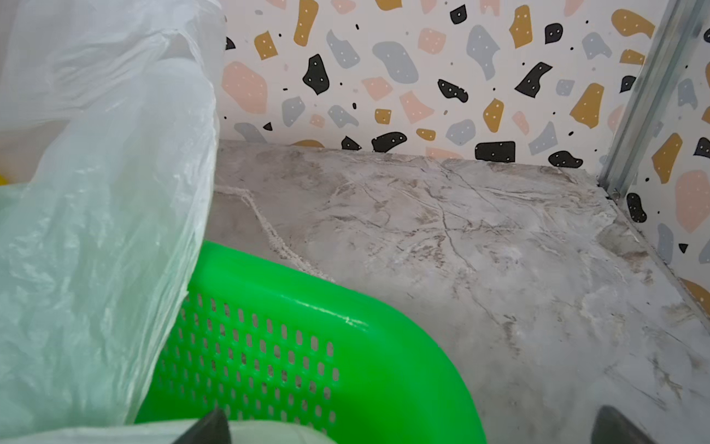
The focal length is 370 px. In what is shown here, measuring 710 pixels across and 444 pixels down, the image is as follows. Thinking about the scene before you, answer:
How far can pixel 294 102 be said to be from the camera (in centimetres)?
48.0

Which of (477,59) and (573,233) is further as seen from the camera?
(477,59)

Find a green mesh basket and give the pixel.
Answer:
(405, 376)

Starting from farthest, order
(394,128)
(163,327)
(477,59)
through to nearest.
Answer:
(394,128)
(477,59)
(163,327)

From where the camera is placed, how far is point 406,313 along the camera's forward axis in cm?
27.3

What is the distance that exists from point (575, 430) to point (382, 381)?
0.142 metres

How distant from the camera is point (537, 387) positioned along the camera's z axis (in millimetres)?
221

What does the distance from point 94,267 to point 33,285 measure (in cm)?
1.9

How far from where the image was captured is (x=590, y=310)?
266 millimetres

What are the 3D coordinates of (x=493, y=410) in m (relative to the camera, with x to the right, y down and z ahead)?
(0.085, 0.107, 0.213)

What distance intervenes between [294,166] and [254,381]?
0.940ft

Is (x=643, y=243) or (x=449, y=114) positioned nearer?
(x=643, y=243)

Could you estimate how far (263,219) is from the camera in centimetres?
36.3

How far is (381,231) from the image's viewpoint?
0.349 metres

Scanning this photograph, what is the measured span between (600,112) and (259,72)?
42.9cm

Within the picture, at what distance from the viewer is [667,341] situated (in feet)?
0.791

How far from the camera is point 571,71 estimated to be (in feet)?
1.330

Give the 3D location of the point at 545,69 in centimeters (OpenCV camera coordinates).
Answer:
(23.0, -17.2, 40.9)
